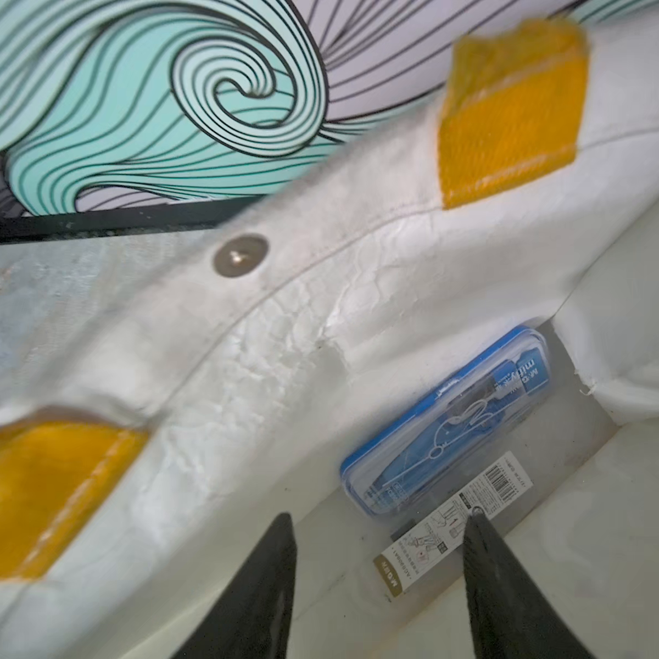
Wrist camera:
Measured at the fingertips, my distance to the blue case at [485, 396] is 15.7 cm.
The z-distance from the camera to the barcode label at [496, 476] is 24.4 cm.
